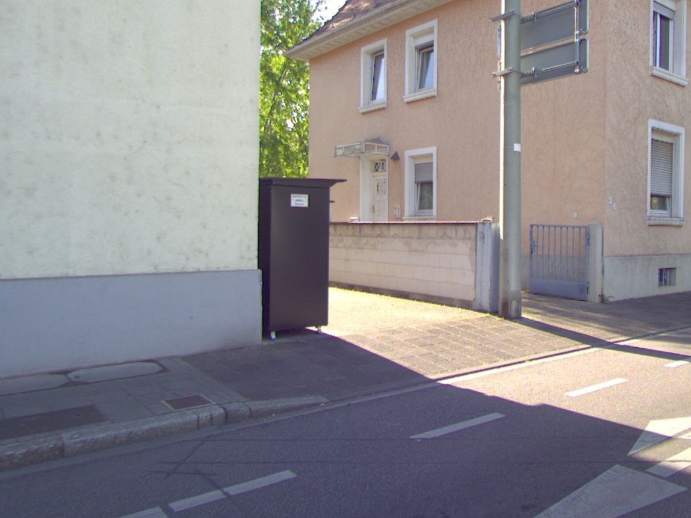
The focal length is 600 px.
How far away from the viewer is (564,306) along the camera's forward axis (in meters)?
10.6

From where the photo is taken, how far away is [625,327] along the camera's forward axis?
357 inches

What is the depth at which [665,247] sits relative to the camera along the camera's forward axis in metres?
13.0

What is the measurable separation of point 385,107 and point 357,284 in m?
6.72

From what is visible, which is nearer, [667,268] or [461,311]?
[461,311]

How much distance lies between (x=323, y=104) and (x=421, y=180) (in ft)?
17.8

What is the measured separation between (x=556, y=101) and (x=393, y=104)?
5.78m

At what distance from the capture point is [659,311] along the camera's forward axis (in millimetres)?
10479

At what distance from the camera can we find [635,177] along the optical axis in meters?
12.2

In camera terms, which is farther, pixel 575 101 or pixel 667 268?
pixel 667 268

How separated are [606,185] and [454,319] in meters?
5.06

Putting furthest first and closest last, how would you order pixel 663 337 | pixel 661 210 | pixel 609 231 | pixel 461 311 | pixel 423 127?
1. pixel 423 127
2. pixel 661 210
3. pixel 609 231
4. pixel 461 311
5. pixel 663 337

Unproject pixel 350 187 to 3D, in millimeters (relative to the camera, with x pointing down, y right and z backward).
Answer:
(-2217, 169, -19131)

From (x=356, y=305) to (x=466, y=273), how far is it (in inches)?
77.5

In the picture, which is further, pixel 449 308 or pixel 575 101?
pixel 575 101

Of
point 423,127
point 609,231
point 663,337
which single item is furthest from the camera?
point 423,127

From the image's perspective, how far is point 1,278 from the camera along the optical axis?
5.89 metres

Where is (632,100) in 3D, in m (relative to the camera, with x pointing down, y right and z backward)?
(-3.23, 6.12, -12.04)

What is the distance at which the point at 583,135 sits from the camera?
39.3ft

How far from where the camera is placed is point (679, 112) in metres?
13.1

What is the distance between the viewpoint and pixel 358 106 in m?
18.6

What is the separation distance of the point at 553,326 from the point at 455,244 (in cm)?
237

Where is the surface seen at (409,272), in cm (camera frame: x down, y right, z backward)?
(25, 124, -1148)
